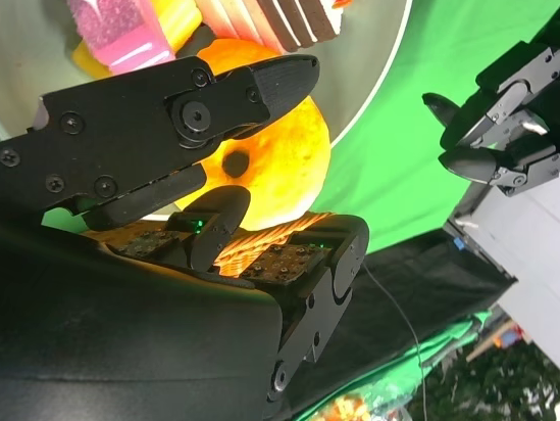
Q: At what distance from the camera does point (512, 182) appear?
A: 26.1 cm
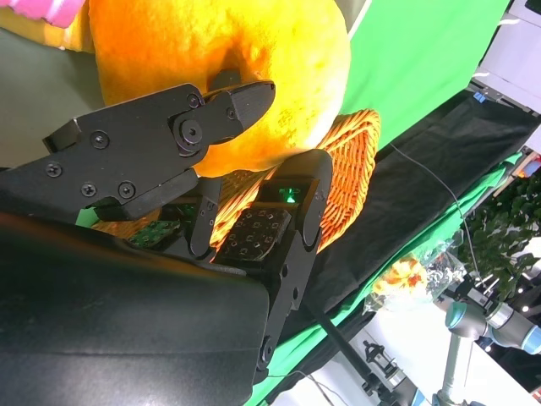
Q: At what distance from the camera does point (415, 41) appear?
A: 37.3 cm
